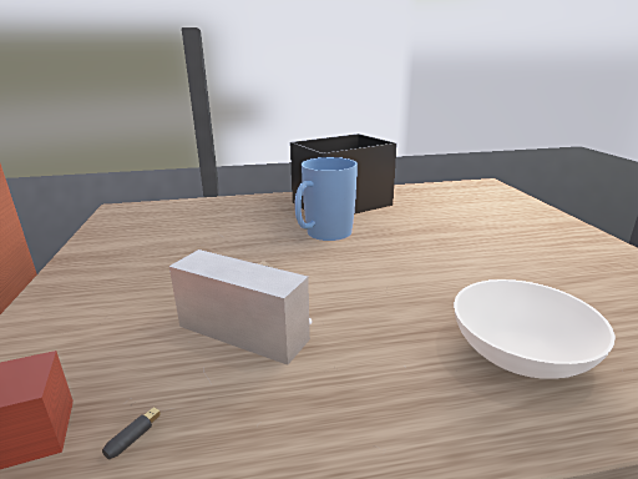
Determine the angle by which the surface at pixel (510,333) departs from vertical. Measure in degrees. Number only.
88
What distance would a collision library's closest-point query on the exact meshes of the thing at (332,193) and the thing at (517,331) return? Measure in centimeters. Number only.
27.8
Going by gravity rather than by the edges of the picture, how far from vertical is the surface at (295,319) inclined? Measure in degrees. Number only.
0
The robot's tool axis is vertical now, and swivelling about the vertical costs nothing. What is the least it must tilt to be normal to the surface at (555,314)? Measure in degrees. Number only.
52
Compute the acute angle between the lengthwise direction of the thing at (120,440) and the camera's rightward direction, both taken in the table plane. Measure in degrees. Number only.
59
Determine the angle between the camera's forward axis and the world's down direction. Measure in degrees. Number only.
66
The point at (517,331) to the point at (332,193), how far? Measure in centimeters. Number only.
34.9
